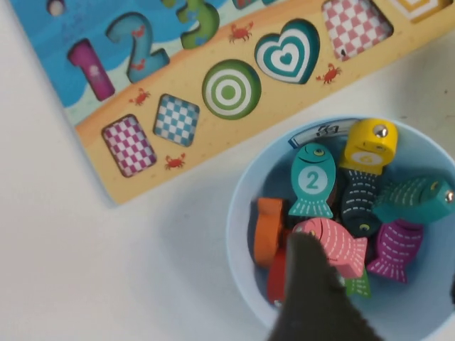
What's the depth to the bowl? -> 0.225 meters.
Measure the width of the yellow fish from the image. -> 0.023 meters.
Need depth of the yellow fish from the camera. -> 0.205 meters.
